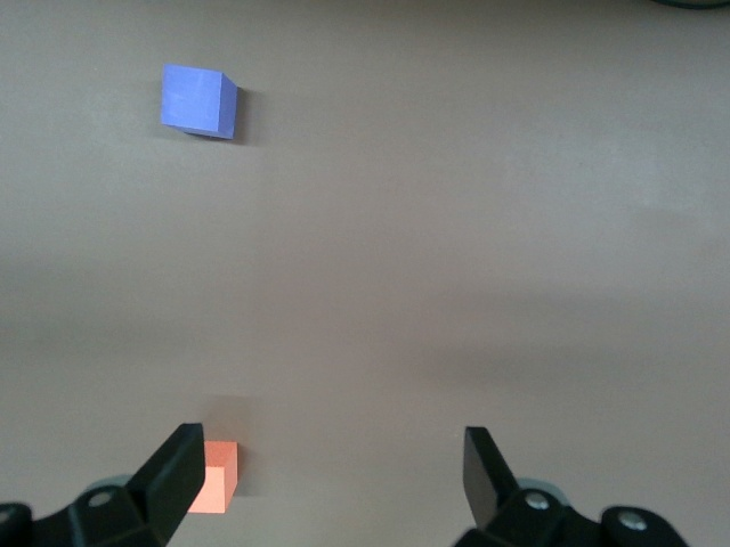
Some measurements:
Let me check the distance from the purple block at pixel column 197, row 100 to the point at column 112, row 106. 0.133 m
Which one is more distant from the lens: the purple block at pixel column 197, row 100 or the point at column 638, row 243? the point at column 638, row 243
From where this photo was taken, how far away is the point at column 37, row 180? 0.518 m
Work out how far the point at column 439, row 51 is from the camera's viewpoint. 0.511 m
